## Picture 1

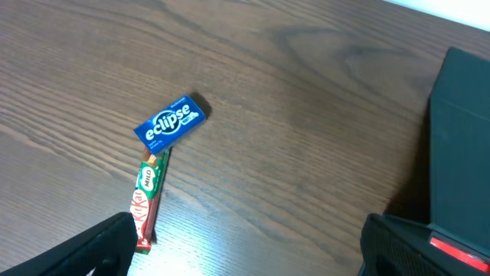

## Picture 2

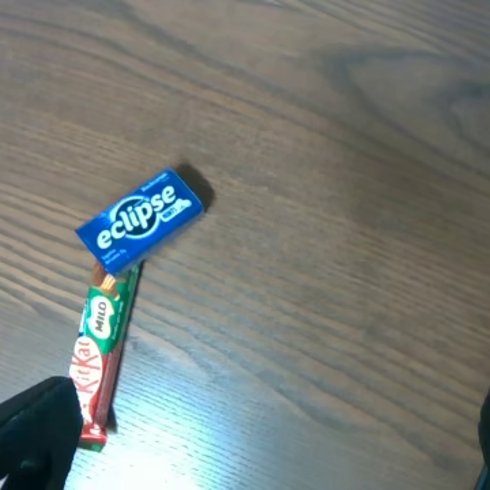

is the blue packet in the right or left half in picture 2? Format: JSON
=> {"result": "left"}
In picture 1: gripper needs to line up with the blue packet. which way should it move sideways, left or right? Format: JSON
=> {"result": "left"}
